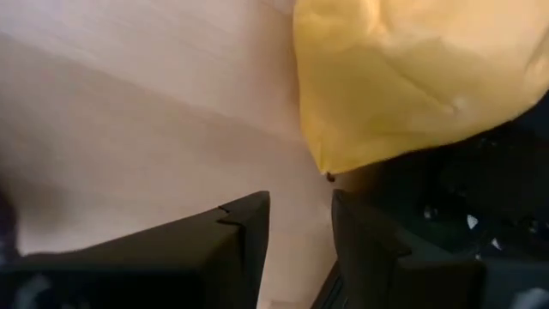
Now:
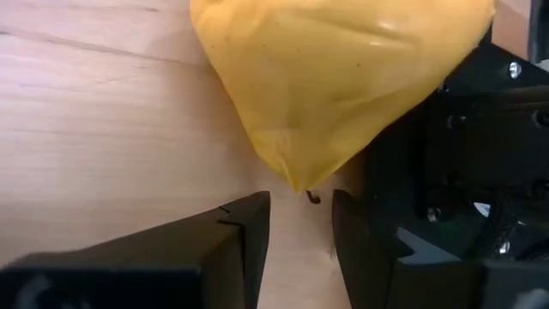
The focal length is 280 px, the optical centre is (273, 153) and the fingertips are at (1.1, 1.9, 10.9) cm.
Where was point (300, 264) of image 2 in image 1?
[303, 210]
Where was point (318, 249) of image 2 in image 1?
[320, 204]
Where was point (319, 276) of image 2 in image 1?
[314, 225]
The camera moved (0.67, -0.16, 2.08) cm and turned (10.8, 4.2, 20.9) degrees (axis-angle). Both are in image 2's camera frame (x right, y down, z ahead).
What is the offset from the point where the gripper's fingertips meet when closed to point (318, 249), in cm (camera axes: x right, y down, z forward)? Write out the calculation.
Same point in image 1: (320, 204)
Lens distortion: small
Without the rotation = (320, 204) rotated by (-10.8, -4.2, -20.9) degrees = (327, 241)
Disparity in x = 327 − 318 = 9 px, too small to triangulate
Estimated depth ≈ 12.4 cm
Right of the camera = (x − centre x) × depth / focal length = (318 − 273) × 12.4 / 280 = 2.0 cm
Down from the camera = (y − centre y) × depth / focal length = (249 − 153) × 12.4 / 280 = 4.3 cm
From the fingertips = (right, down, depth) − fingertips = (2.0, 4.3, 12.4) − (1.1, 1.9, 10.9) = (0.9, 2.4, 1.5) cm
Between the fingers? no
